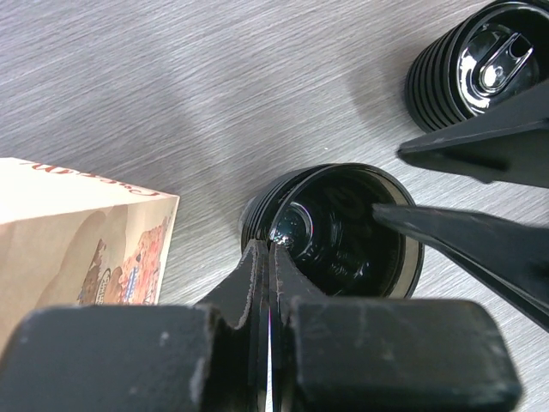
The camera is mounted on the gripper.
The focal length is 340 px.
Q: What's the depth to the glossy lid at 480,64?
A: 24.2 centimetres.
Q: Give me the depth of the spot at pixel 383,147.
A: 31.1 centimetres.
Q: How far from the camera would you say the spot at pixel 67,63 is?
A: 26.7 centimetres.
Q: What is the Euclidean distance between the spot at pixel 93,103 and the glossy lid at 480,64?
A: 29.9 centimetres.
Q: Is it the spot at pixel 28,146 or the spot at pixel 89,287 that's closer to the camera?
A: The spot at pixel 89,287.
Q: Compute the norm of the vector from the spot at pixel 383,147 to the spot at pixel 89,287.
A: 26.6 centimetres.
